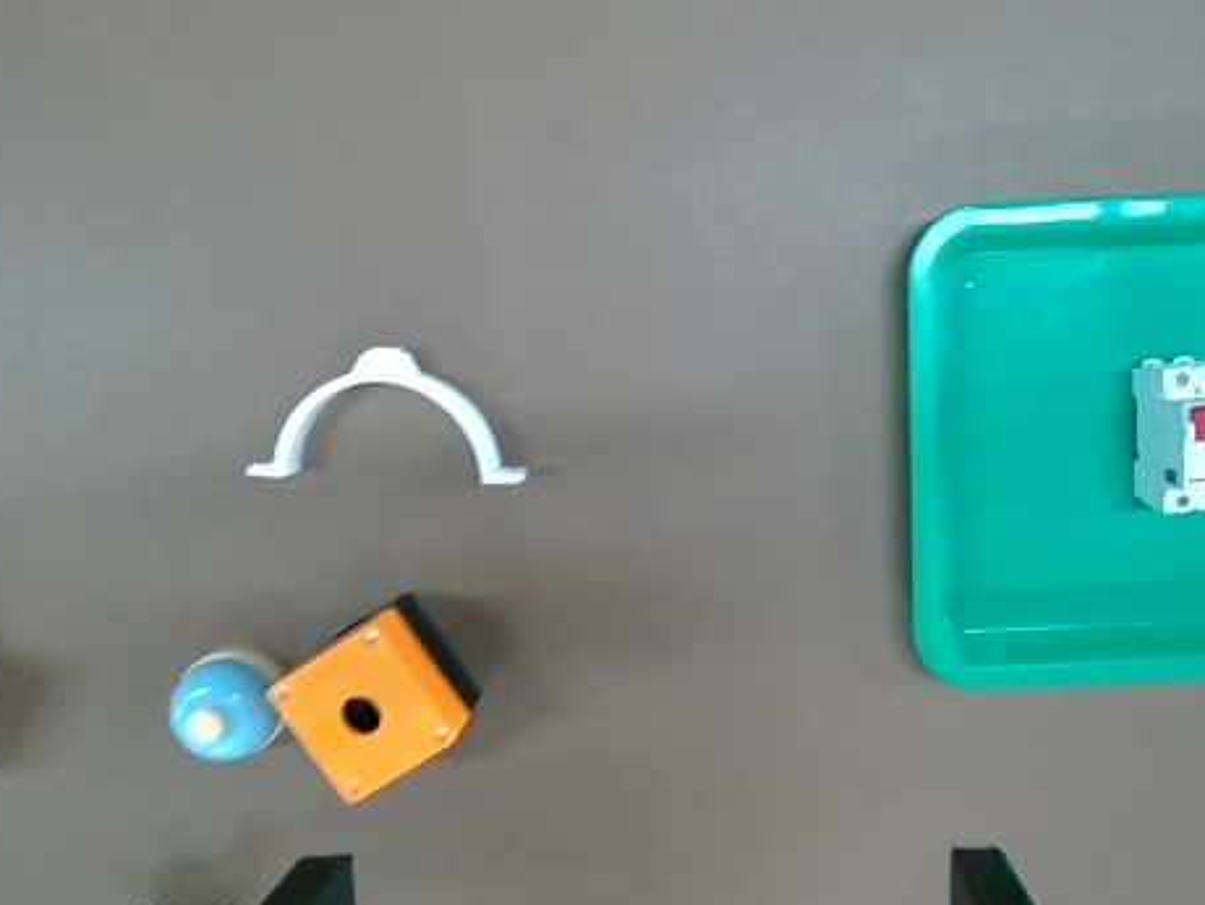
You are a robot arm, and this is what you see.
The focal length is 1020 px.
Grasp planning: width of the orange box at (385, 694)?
9.1 centimeters

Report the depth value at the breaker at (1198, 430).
49.9 centimeters

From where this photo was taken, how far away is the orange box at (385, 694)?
53.3 centimeters

